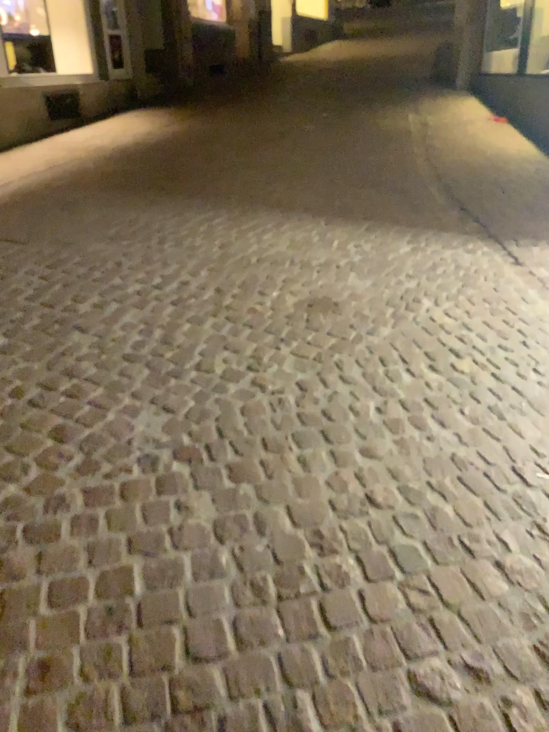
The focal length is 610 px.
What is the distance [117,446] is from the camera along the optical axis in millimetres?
1932

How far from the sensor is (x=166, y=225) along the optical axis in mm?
3865

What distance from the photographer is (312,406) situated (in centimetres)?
218

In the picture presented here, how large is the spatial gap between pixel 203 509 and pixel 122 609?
0.37 meters

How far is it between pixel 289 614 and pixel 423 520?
501 mm

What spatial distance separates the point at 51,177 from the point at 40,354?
3085mm

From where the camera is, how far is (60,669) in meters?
1.29

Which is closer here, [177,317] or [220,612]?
[220,612]

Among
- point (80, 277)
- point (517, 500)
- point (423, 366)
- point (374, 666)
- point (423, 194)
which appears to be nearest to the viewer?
point (374, 666)

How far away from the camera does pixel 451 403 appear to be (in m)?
2.24

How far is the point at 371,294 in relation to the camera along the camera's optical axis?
3.08 metres

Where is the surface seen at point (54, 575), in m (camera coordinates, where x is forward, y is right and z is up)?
(1.50, -0.53, -0.53)

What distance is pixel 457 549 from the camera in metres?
1.65

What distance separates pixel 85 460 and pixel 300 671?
0.91m

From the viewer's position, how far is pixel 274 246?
143 inches

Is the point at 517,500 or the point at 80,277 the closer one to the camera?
the point at 517,500

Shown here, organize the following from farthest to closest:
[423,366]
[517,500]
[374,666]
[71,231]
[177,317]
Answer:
[71,231]
[177,317]
[423,366]
[517,500]
[374,666]

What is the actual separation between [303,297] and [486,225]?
1.81 meters

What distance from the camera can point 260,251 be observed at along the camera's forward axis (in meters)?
3.54

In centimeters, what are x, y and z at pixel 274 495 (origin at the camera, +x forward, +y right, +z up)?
(179, 0, -40)

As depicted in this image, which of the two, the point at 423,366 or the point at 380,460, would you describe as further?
the point at 423,366

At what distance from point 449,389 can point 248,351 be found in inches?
31.4

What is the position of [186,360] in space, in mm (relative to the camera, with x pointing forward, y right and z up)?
(2414, -344, -9)
